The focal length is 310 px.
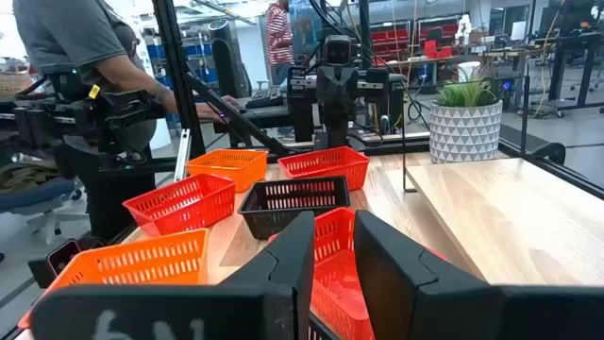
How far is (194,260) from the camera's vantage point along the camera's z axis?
1.297ft

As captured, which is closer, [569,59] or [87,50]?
[87,50]

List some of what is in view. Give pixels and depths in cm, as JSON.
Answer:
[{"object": "person", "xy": [86, 39], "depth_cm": 78.0}]

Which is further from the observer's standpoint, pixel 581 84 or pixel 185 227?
pixel 581 84

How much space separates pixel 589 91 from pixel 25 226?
5.396 m

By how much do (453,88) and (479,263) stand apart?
1.405 ft

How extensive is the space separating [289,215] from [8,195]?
1.548 meters

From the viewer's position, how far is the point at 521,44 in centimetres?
345.7

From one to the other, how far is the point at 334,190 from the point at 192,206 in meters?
0.235

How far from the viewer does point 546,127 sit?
3261 millimetres

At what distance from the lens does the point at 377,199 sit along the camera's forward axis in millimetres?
550

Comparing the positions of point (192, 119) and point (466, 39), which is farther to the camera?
point (466, 39)

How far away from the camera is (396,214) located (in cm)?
49.1

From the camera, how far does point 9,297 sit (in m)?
1.370

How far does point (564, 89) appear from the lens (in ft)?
11.519

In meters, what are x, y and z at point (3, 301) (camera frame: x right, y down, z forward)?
(-1.335, 0.567, 1.351)

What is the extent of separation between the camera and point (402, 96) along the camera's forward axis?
0.632m

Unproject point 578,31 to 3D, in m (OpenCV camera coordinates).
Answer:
(2.943, -1.529, 3.317)
